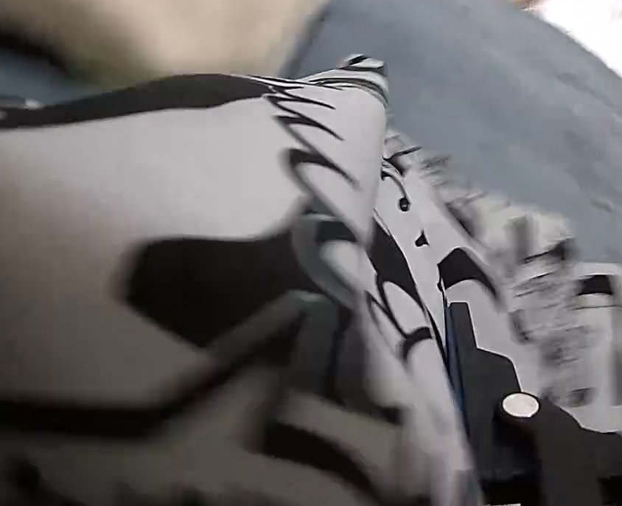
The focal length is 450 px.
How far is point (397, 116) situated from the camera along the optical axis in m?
0.401

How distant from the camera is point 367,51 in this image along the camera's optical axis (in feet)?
1.497

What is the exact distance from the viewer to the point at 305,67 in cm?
39.7

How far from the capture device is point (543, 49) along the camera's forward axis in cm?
75.2

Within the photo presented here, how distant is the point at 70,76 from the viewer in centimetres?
28.4

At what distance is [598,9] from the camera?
91.4 centimetres

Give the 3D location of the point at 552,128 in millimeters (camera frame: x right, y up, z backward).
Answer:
(314, 162, -523)

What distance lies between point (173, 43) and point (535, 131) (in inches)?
17.05

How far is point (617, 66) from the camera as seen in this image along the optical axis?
1014 millimetres

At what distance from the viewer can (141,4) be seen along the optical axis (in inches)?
10.35

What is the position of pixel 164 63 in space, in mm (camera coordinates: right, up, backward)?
(-99, 116, -266)

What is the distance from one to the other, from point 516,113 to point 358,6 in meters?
0.251

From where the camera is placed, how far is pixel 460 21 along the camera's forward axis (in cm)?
64.2

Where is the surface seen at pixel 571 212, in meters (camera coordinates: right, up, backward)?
(0.265, 0.038, -0.411)
